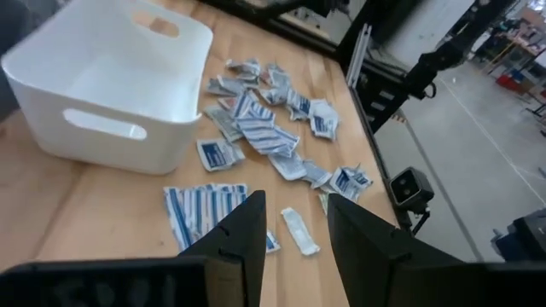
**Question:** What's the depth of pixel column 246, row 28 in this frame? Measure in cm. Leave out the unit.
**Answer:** 59.5

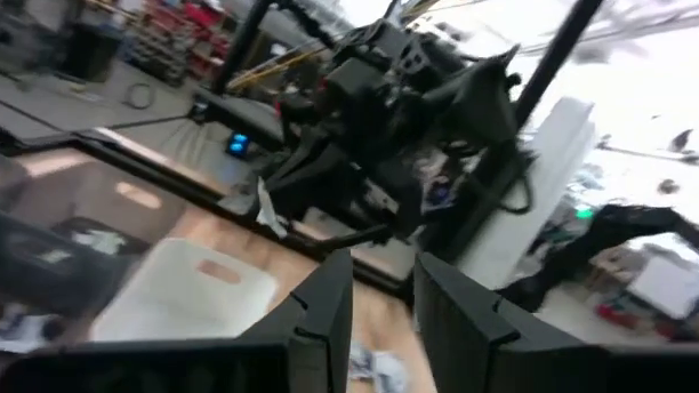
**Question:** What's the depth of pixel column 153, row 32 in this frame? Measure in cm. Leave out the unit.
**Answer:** 392.5

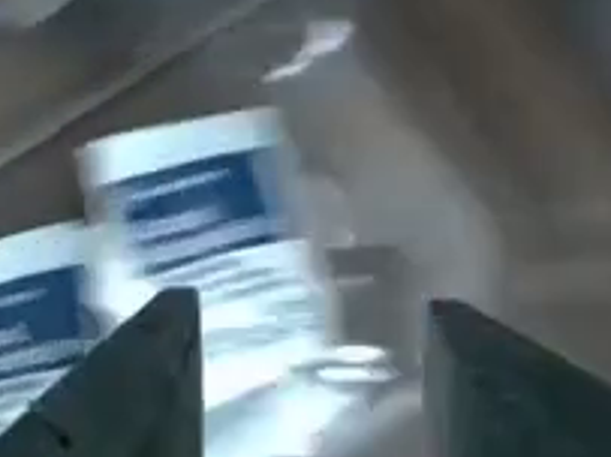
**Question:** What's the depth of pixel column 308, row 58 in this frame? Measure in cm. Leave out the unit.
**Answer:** 19.4

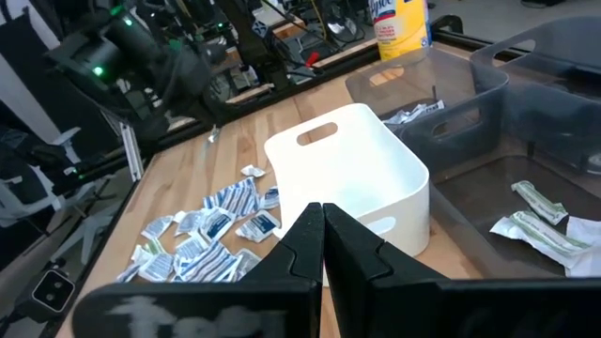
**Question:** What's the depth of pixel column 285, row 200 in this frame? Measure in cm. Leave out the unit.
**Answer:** 33.6

